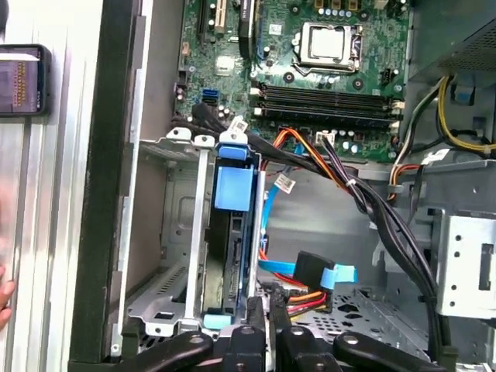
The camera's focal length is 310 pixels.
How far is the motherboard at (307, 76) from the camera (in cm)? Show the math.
True size ≈ 24.5 cm
Edge pixels: (179, 70), (403, 81)
Size in pixels = √((403 - 179)² + (81 - 70)²) = 224 px
Distance = focal length × true size / size in pixels = 310 × 24.5 / 224 = 33.9 cm
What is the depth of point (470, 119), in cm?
34.0
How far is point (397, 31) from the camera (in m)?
0.332
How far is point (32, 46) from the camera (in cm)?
33.9
